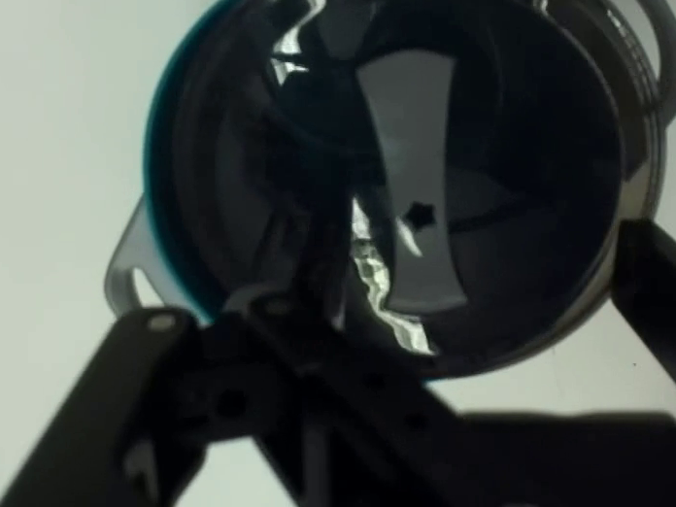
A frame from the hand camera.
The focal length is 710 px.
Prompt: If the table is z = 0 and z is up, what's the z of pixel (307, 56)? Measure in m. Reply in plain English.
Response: Measured up from the table, pixel (307, 56) is at 0.087 m.

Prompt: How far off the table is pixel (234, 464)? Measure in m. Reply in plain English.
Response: Relative to the table, the height of pixel (234, 464) is 0.000 m.

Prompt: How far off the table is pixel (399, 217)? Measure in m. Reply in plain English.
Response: Pixel (399, 217) is 0.092 m above the table.

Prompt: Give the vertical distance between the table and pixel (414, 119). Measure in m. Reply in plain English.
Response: Relative to the table, the height of pixel (414, 119) is 0.091 m.

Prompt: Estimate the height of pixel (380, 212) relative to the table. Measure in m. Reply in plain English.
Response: Pixel (380, 212) is 0.091 m above the table.

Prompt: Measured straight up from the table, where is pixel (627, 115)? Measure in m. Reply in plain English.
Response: Relative to the table, the height of pixel (627, 115) is 0.088 m.

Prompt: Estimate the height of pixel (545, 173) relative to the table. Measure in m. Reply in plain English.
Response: Measured up from the table, pixel (545, 173) is at 0.089 m.

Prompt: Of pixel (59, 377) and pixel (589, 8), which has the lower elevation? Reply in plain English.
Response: The one that's lower is pixel (59, 377).

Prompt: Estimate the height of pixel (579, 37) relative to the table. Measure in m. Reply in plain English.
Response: Pixel (579, 37) is 0.088 m above the table.

